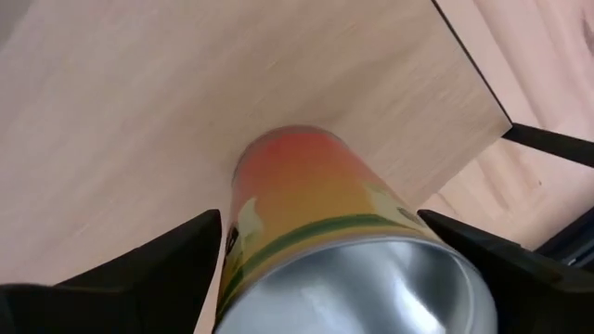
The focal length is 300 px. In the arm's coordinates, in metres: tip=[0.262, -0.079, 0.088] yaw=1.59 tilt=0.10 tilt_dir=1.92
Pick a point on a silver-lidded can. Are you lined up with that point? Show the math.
Silver-lidded can: at (341, 267)
Spot straight below the gripper: (324, 220)
Gap right in the picture ~ -0.003 m
Gap up in the picture ~ 0.007 m, after correcting for the viewing angle (in raw pixels, the point is below the landing spot)
Picture right, in the arm's axes = (cos(yaw), sin(yaw)) = (cos(1.59), sin(1.59)) = (-0.019, 1.000)
Picture up, in the arm's axes = (-sin(yaw), cos(yaw)) = (-1.000, -0.019)
Move = gap right * picture right + gap up * picture up = -0.003 * (-0.019, 1.000) + 0.007 * (-1.000, -0.019) = (-0.007, -0.003) m
Goal = tip + move = (0.262, -0.079) + (-0.007, -0.003) = (0.255, -0.082) m
Length of the move = sqrt((-0.007)**2 + (-0.003)**2) = 0.008 m
Lined up (within 0.02 m)? 0.008 < 0.02, so yes
